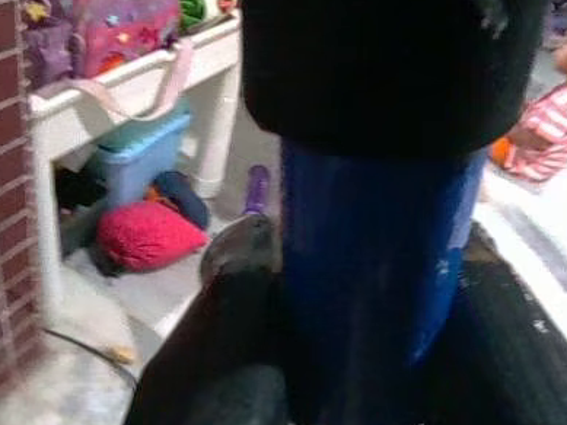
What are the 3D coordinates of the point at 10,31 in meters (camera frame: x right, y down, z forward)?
(-0.237, -0.158, 0.522)

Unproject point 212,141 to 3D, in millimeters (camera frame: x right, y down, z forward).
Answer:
(-135, -134, 1124)

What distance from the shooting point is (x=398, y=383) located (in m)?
0.070

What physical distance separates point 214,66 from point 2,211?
1.440 feet

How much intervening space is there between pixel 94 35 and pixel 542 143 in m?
1.154

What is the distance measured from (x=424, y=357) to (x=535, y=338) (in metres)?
0.013

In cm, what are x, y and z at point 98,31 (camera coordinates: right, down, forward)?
(-22.2, -21.8, 71.8)

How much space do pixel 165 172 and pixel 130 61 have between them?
15.85 inches

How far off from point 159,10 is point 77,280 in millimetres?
479

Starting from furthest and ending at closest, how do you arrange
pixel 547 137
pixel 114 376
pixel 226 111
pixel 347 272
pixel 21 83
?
1. pixel 547 137
2. pixel 226 111
3. pixel 114 376
4. pixel 21 83
5. pixel 347 272

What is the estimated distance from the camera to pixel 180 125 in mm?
1115

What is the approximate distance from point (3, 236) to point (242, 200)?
0.629m

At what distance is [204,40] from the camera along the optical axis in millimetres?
894

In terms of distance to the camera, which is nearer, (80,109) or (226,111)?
(80,109)

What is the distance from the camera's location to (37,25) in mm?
693

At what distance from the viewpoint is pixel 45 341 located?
87.6cm

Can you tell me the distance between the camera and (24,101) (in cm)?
58.4

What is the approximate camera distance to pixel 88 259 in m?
1.047

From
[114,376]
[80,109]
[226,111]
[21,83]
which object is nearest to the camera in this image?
[21,83]

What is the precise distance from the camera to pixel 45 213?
0.773 metres

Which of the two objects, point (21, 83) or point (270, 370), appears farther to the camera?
point (21, 83)

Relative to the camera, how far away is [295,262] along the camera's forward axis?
0.065m

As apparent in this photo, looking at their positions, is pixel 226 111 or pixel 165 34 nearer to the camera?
pixel 165 34
